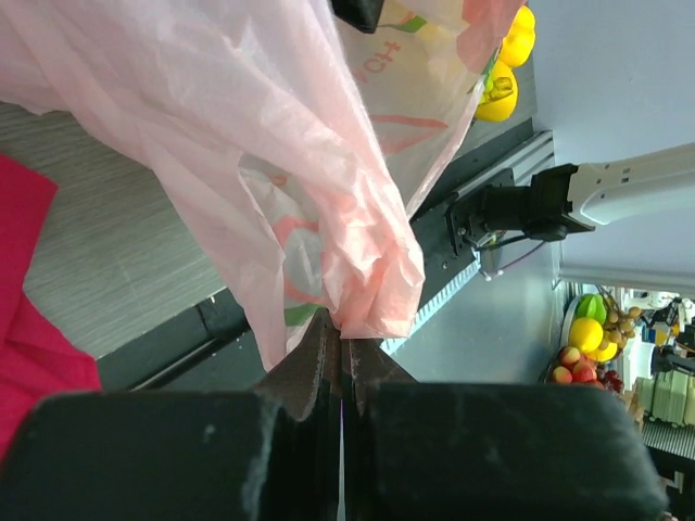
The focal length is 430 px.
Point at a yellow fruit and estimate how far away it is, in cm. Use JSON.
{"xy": [584, 331], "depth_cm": 90.8}
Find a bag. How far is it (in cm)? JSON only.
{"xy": [317, 109], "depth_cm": 11.7}
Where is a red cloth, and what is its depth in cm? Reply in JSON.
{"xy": [41, 366], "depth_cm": 23.8}
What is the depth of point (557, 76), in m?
0.756
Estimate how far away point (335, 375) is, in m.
0.090
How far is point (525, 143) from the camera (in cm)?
75.2
